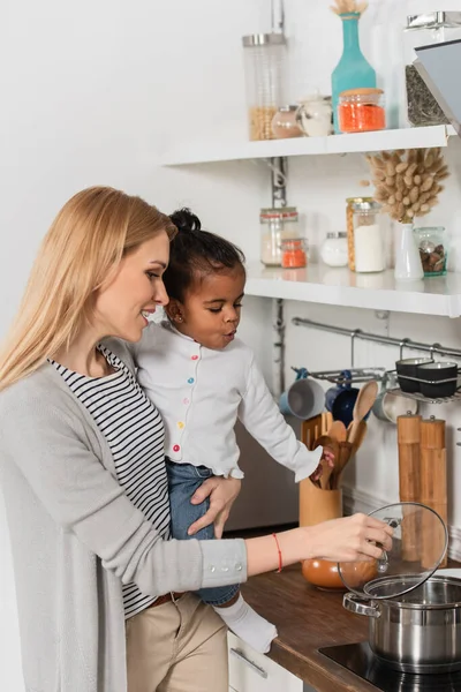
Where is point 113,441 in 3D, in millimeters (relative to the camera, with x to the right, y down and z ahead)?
(-164, 133, 1461)

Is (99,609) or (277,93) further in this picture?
(277,93)

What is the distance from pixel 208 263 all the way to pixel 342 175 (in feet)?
2.66

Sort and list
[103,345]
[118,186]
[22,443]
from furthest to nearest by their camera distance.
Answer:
[118,186]
[103,345]
[22,443]

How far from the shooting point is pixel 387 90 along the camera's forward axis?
2148mm

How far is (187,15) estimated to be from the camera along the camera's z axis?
2418mm

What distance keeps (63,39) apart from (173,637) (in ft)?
4.36

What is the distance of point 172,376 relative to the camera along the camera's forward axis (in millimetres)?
1688

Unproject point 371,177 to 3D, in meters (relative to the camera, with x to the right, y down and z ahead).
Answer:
(0.30, -0.36, 2.22)

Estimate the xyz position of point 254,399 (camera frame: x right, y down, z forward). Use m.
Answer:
(0.04, 0.09, 1.74)

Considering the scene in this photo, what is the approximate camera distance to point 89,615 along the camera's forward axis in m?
1.42

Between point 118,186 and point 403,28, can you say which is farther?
point 118,186

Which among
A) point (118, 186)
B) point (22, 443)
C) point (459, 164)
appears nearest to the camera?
point (22, 443)

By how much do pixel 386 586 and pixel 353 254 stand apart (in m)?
0.78

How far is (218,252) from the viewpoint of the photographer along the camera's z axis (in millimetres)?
1630

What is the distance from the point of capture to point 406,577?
163 centimetres

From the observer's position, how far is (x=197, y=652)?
1667 millimetres

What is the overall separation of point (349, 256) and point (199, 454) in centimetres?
71

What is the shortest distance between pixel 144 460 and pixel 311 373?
809 millimetres

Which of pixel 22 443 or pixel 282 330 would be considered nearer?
pixel 22 443

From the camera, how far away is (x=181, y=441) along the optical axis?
1.65 m

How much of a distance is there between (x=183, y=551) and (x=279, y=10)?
152 centimetres

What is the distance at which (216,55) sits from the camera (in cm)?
247
